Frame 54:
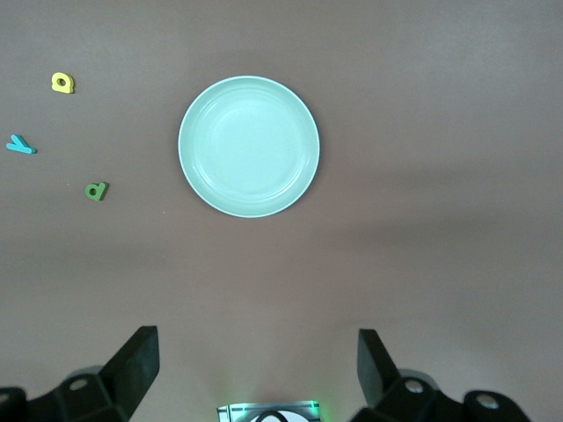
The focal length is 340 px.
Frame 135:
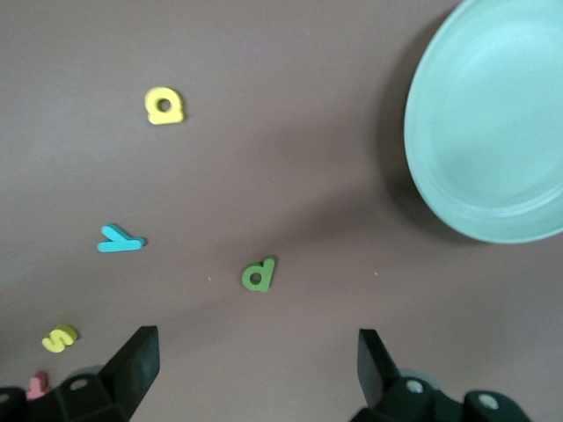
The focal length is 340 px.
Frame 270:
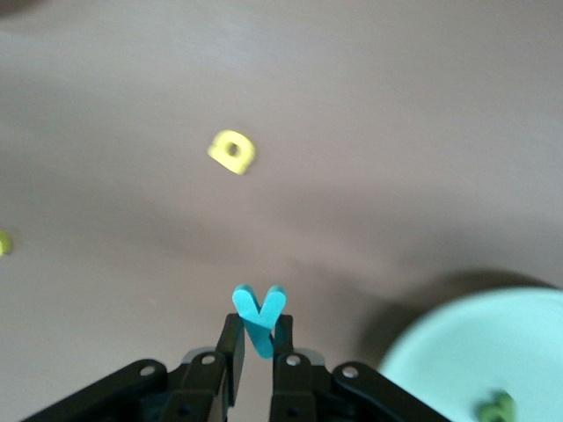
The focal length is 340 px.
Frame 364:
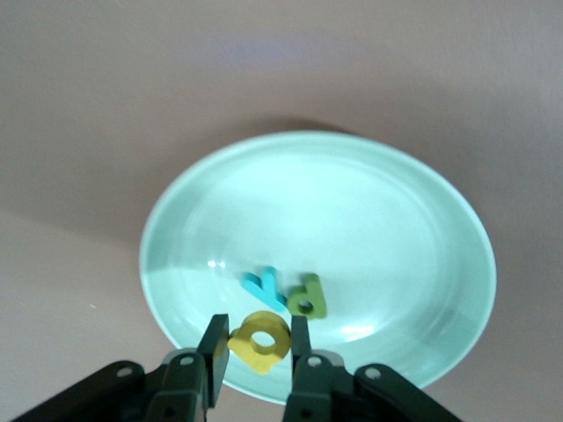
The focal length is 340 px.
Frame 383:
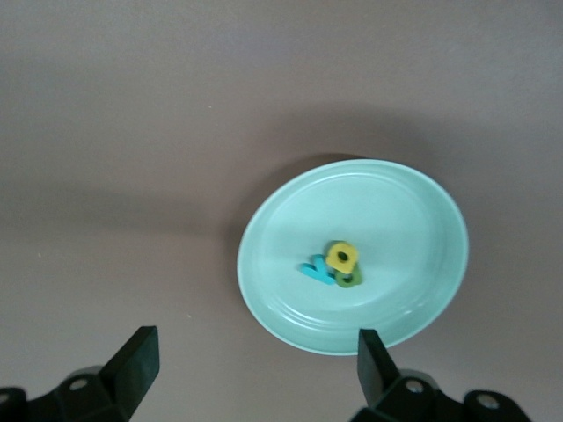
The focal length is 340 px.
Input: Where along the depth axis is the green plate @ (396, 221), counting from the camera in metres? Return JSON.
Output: {"answer_m": 0.299}
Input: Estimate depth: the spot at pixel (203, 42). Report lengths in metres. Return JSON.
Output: {"answer_m": 0.243}
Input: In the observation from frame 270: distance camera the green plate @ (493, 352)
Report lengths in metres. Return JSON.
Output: {"answer_m": 0.249}
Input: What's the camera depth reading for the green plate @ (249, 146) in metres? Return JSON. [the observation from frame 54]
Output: {"answer_m": 0.498}
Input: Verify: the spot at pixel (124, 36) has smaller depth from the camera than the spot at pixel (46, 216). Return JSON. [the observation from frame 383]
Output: {"answer": true}
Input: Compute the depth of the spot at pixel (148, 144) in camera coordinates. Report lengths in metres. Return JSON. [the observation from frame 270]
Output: {"answer_m": 0.251}
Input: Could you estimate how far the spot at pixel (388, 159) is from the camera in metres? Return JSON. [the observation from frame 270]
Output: {"answer_m": 0.231}
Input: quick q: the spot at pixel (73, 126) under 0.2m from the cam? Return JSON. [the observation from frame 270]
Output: {"answer": false}
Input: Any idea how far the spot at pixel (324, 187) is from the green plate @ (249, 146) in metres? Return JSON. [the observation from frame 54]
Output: {"answer_m": 0.129}
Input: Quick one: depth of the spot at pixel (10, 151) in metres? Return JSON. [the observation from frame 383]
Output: {"answer_m": 0.271}
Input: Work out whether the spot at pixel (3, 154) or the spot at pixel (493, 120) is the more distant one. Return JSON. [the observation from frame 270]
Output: {"answer": "spot at pixel (3, 154)"}
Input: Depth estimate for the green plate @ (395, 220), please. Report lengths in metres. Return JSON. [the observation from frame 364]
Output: {"answer_m": 0.188}
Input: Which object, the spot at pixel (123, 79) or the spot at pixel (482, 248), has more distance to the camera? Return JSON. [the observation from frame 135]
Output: {"answer": "spot at pixel (482, 248)"}
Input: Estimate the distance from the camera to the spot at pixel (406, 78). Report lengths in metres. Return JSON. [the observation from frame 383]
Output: {"answer_m": 0.257}
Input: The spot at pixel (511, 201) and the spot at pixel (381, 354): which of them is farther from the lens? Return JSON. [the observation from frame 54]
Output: {"answer": "spot at pixel (511, 201)"}
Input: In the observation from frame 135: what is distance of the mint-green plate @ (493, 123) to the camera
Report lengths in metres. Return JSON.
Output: {"answer_m": 0.269}
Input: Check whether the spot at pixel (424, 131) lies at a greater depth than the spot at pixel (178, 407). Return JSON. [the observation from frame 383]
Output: {"answer": false}
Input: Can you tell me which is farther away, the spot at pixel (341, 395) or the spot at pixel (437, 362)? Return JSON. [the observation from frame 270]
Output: {"answer": "spot at pixel (437, 362)"}
